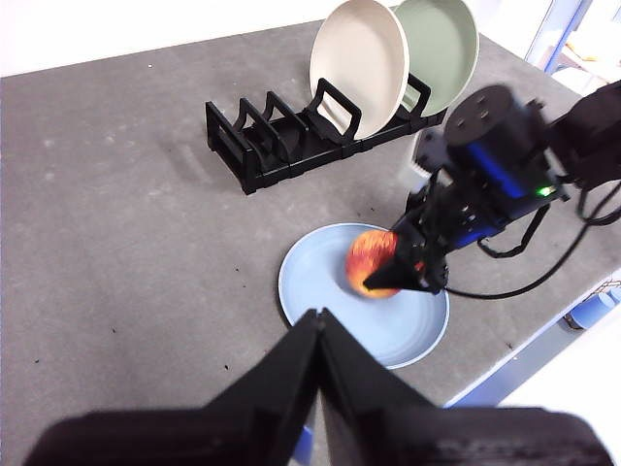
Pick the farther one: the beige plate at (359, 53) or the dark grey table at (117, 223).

The beige plate

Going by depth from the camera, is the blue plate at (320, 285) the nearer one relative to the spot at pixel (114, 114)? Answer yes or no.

Yes

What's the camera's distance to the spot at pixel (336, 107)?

About 70.8 cm

